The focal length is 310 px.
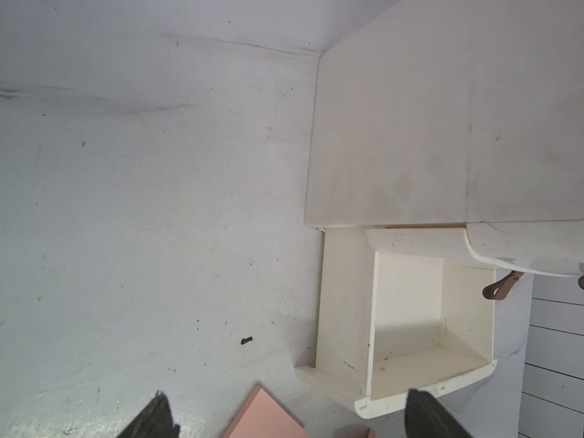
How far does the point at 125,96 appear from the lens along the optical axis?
213 millimetres

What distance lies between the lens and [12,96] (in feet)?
0.576

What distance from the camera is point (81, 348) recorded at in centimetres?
19.2

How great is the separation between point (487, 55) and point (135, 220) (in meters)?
0.243

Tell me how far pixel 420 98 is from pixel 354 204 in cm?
8.5

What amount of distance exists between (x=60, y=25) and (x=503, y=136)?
0.268 m

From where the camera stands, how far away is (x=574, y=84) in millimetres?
154

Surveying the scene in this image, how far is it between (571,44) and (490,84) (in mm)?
36

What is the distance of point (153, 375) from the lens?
21.9 cm

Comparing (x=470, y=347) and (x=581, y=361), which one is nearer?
(x=470, y=347)

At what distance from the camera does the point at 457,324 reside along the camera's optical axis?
41.1 cm

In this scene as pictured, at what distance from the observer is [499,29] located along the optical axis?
186mm

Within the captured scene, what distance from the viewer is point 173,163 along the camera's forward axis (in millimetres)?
232

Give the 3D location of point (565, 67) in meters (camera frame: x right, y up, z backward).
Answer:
(0.133, 0.069, -0.158)

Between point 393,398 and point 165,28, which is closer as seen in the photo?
point 165,28

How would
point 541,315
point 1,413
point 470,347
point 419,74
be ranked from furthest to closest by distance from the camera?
point 541,315 → point 470,347 → point 419,74 → point 1,413

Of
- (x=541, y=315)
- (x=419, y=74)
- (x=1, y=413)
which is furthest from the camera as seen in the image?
(x=541, y=315)

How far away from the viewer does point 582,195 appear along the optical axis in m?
0.145

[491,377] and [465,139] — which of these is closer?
[465,139]

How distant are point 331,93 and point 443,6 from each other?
108 millimetres

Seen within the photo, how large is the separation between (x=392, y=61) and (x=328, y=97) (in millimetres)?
70

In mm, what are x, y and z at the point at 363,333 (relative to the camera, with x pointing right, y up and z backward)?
(58, -88, -254)

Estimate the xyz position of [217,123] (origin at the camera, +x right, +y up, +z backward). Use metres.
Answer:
(-0.061, 0.073, -0.255)
